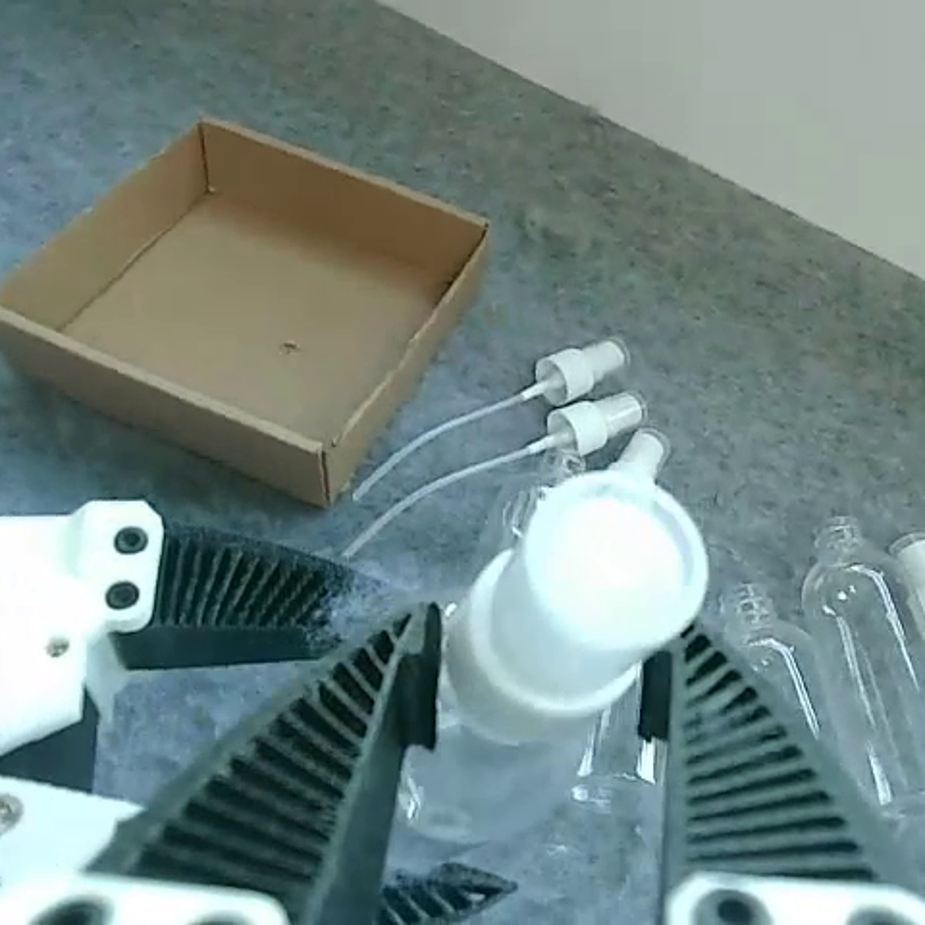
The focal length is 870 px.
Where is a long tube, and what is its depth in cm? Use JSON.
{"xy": [434, 486], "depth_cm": 35.2}
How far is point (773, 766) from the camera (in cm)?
9.3
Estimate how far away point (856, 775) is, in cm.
31.0
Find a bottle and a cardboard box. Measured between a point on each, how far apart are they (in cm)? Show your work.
Bottle: pixel (897, 723), depth ≈ 32.2 cm
Cardboard box: pixel (253, 299), depth ≈ 39.3 cm
Offset in the image plane ≈ 31.0 cm
Depth offset = 39.3 − 32.2 = 7.1 cm
Straight-line distance = √(offset in the image plane² + depth offset²) = √(31.0² + 7.1²) = 31.8 cm
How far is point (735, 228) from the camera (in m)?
0.466
